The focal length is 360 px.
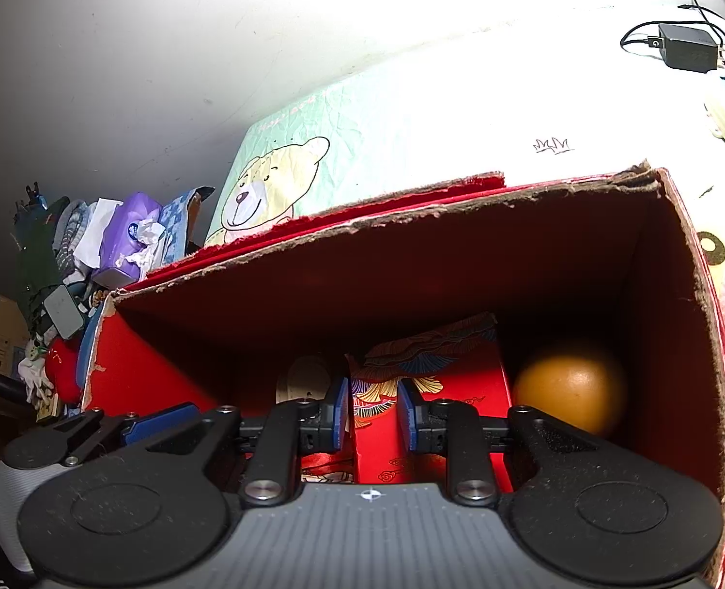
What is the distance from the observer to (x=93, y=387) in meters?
0.178

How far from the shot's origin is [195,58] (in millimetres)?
399

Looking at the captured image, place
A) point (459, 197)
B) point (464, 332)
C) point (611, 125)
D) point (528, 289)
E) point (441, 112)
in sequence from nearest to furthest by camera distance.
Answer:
1. point (459, 197)
2. point (528, 289)
3. point (464, 332)
4. point (611, 125)
5. point (441, 112)

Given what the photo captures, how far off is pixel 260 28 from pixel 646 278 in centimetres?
49.7

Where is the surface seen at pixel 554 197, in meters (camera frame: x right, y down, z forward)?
(0.056, -0.028, 0.092)

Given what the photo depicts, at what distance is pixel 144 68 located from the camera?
0.396 metres

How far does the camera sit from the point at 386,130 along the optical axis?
1.136 ft

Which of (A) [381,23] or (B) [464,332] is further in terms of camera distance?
(A) [381,23]

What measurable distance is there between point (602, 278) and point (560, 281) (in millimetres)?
19

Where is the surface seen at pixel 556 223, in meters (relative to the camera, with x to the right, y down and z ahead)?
(0.062, -0.023, 0.102)

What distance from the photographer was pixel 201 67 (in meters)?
0.413

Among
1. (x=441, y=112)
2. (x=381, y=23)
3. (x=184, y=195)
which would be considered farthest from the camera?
(x=184, y=195)

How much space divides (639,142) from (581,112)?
0.060 metres

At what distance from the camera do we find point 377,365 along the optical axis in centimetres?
18.9

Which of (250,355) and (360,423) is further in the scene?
(250,355)

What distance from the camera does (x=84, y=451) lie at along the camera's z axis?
0.125 metres

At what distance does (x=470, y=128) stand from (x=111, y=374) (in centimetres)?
34.8

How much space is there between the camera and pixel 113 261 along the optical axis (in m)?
0.468

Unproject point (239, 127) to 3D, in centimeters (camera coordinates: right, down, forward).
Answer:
(-20.3, -27.3, 52.0)

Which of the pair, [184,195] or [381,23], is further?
[184,195]

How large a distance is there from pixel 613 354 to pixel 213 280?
0.611ft

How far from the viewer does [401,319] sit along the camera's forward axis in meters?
0.180

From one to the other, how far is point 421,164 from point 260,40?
309 mm
